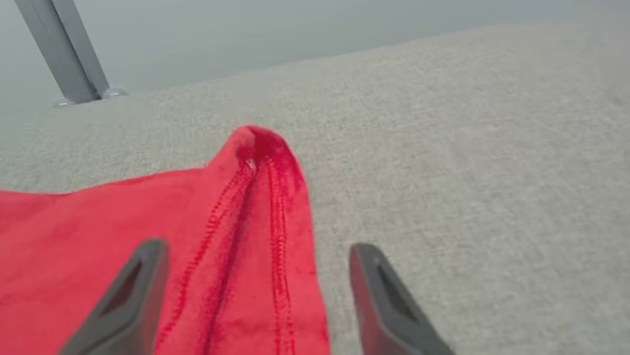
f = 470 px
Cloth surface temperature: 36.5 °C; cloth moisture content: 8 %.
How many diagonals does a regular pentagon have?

Five

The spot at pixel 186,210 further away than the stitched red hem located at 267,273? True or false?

True.

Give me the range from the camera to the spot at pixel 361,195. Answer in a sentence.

Looking through the camera, the spot at pixel 361,195 is about 8.0 inches away.

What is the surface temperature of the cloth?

The cloth's surface temperature is 36.5 °C.

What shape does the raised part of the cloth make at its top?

A rounded peak

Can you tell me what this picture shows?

A red cloth with a raised fold lies on a speckled grey surface, with two dark gripper fingers in the foreground.

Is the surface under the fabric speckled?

Yes, it is.

